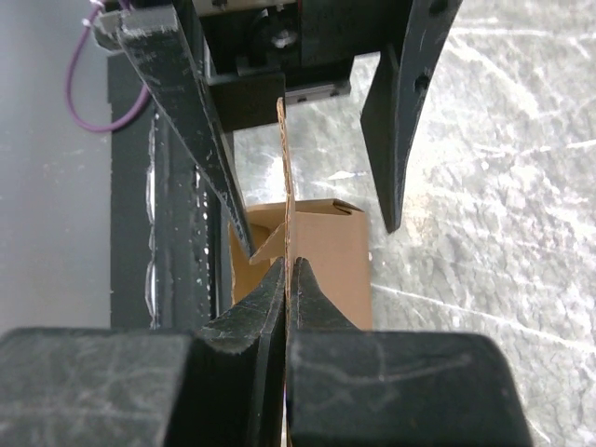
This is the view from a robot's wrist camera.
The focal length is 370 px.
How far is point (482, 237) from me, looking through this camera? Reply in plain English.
The camera depth at point (482, 237) is 13.5 inches.
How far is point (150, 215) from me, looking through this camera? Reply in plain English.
The camera depth at point (150, 215) is 16.1 inches.
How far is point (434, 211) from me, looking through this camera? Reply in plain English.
The camera depth at point (434, 211) is 14.0 inches.
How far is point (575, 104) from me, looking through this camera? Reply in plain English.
The camera depth at point (575, 104) is 13.7 inches.
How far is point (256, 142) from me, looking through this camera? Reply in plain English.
The camera depth at point (256, 142) is 15.9 inches.
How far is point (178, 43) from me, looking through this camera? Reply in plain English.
The camera depth at point (178, 43) is 5.0 inches.
